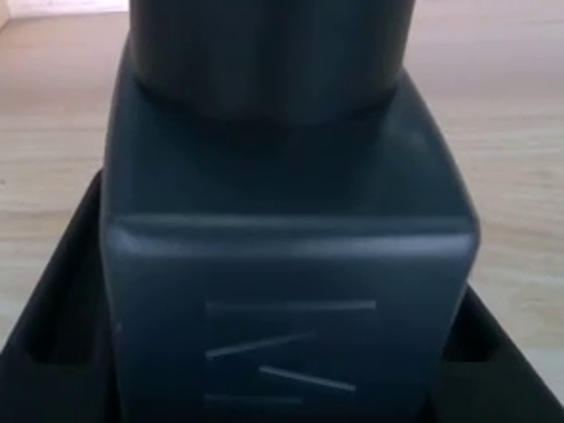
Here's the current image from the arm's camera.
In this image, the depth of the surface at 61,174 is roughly 263 millimetres.
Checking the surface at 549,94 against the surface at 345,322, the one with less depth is the surface at 345,322.
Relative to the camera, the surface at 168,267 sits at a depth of 61 millimetres.
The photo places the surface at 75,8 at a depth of 411 millimetres.
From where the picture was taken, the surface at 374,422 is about 77 millimetres away.
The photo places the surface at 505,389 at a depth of 83 millimetres.
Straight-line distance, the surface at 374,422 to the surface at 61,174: 219 millimetres.
